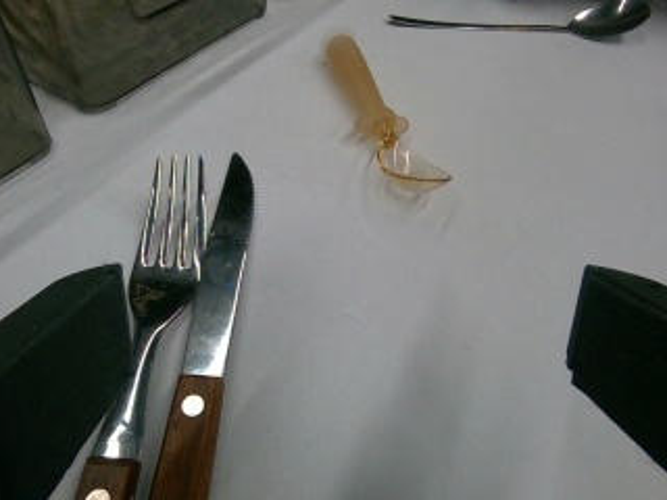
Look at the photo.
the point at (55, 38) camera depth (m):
0.181
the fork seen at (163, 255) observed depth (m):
0.158
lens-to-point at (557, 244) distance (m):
0.192
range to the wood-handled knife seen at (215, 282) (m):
0.152
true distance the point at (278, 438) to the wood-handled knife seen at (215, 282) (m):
0.055
